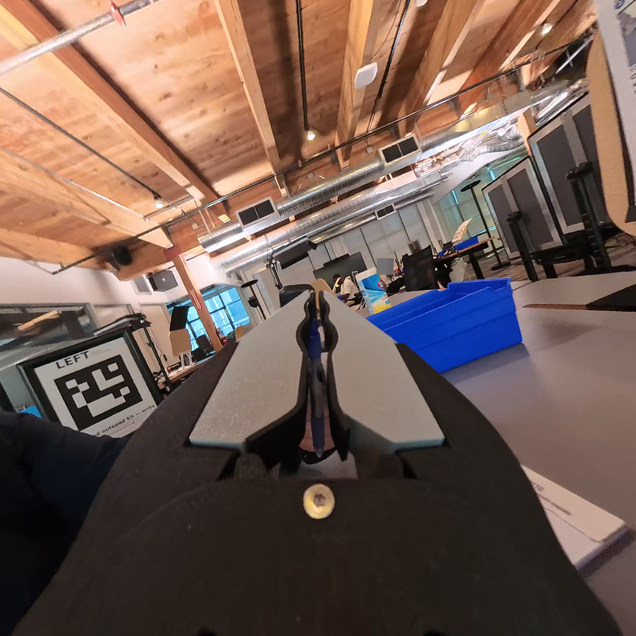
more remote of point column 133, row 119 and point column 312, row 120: point column 312, row 120
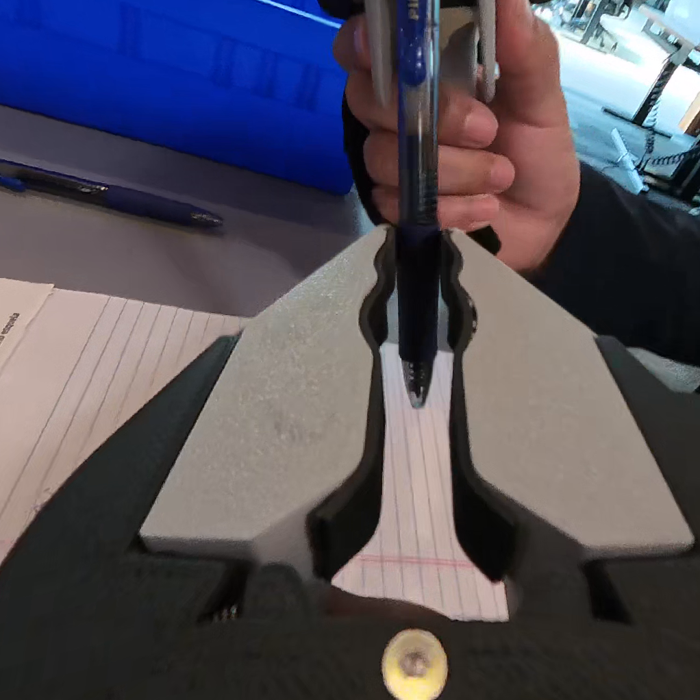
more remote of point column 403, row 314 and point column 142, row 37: point column 142, row 37
